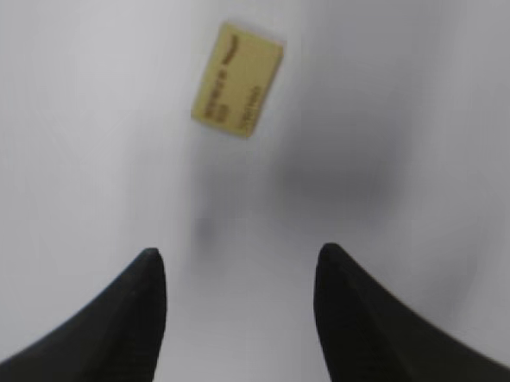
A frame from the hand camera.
**how far is the yellow eraser away from the gripper tips**
Around 6.7 cm to the yellow eraser.

